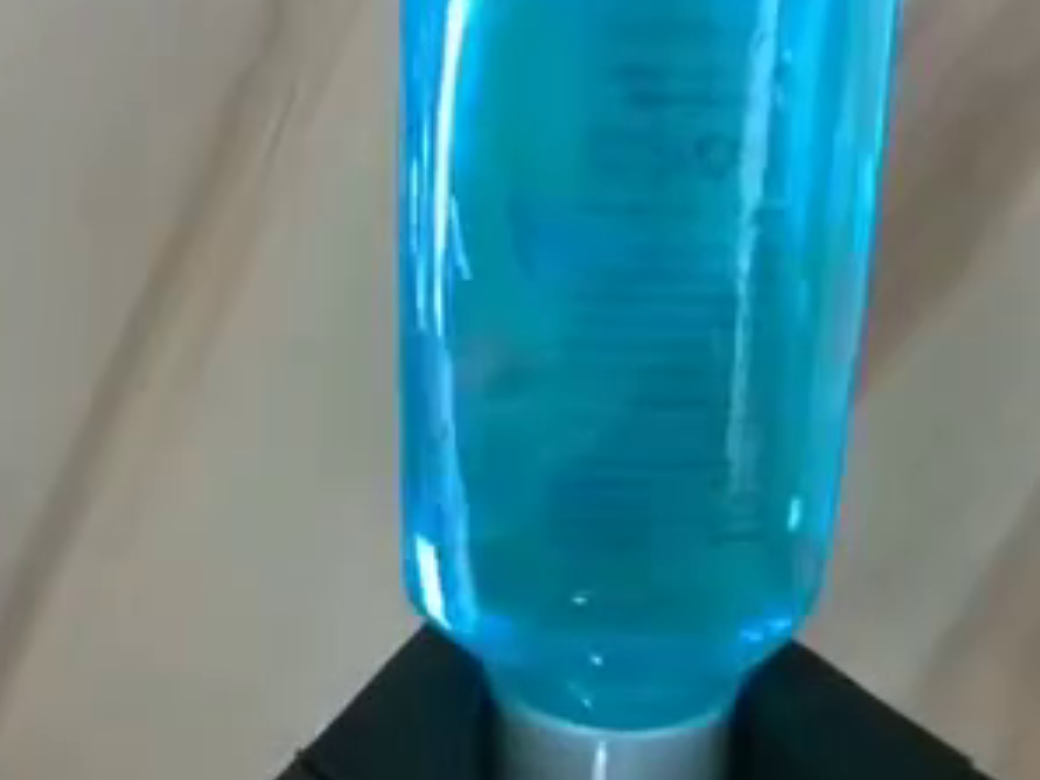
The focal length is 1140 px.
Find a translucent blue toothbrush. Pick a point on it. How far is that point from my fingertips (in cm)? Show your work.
Where the fingertips would meet: at (598, 671), depth ≈ 11.0 cm
Translucent blue toothbrush: at (649, 250), depth ≈ 7.8 cm
Forward = object depth - fingertip depth = 7.8 - 11.0 = -3.2 cm
Right of the fingertips ≈ 0.1 cm
Down from the fingertips ≈ -3.4 cm
Distance = √(forward² + right² + down²) = √((-3.2)² + 0.1² + (-3.4)²) = 4.7 cm
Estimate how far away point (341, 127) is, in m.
0.126
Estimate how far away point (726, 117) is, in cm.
7.5
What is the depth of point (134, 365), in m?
0.134
